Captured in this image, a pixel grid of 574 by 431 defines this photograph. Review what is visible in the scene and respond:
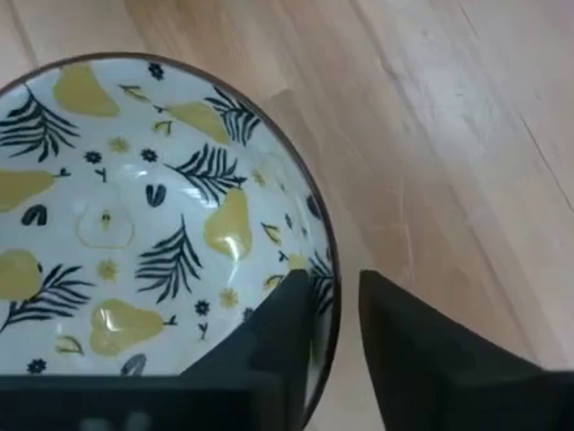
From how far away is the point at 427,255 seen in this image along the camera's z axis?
14.2 cm

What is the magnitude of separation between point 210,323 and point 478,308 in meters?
0.087

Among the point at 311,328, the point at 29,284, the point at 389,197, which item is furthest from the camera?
the point at 389,197

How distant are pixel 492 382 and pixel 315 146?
110 millimetres

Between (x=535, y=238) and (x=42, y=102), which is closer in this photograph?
(x=42, y=102)

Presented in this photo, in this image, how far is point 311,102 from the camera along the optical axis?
0.489ft

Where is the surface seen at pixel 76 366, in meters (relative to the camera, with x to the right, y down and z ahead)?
(-0.061, 0.044, 0.123)

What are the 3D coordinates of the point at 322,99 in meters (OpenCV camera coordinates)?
(0.013, -0.041, 0.148)

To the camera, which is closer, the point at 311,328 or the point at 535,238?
the point at 311,328

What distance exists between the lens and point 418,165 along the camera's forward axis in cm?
14.2

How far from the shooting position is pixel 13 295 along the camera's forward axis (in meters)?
0.120

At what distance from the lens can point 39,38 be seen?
170mm

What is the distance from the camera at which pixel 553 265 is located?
0.134 m

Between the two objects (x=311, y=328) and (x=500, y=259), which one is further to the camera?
(x=500, y=259)

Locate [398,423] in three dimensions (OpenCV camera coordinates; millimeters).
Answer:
(21, 38, 78)

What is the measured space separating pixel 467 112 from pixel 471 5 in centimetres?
3.6

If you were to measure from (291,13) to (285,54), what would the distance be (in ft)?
0.048

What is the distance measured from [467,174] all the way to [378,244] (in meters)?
0.037

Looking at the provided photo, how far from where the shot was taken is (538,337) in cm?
13.5

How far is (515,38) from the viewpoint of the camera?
13.7 centimetres

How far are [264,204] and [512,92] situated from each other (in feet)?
0.296

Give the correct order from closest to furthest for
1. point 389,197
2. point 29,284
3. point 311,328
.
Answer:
point 311,328
point 29,284
point 389,197

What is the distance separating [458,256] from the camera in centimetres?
14.0
